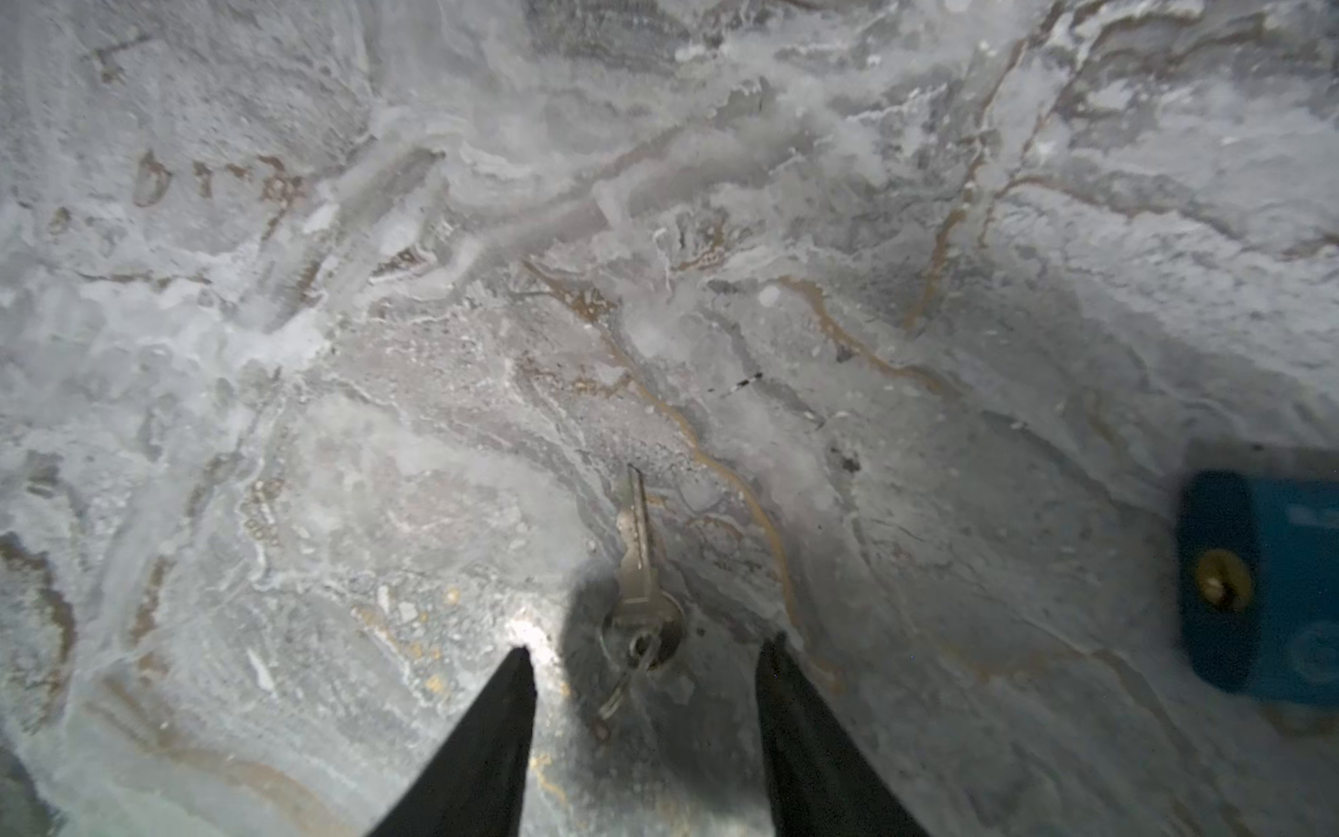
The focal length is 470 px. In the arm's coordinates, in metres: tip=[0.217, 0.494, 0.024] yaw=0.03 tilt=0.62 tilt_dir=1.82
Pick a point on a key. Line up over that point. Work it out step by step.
Key: pixel (637, 572)
Going straight down, the gripper lands at: (650, 650)
Error right in the image ≈ -0.003 m
Error up in the image ≈ 0.016 m
Image right, in the arm's axes = (cos(yaw), sin(yaw)) = (cos(0.03), sin(0.03)) = (1.000, 0.030)
Image up, in the arm's axes = (-sin(yaw), cos(yaw)) = (-0.030, 1.000)
Move = error right * image right + error up * image up = -0.003 * (1.000, 0.030) + 0.016 * (-0.030, 1.000) = (-0.003, 0.016) m
New position = tip + move = (0.217, 0.494) + (-0.003, 0.016) = (0.214, 0.510) m
Distance to move = sqrt((-0.003)^2 + 0.016^2) = 0.016 m
Lined up already (within 0.02 m)? 0.016 < 0.02, so yes
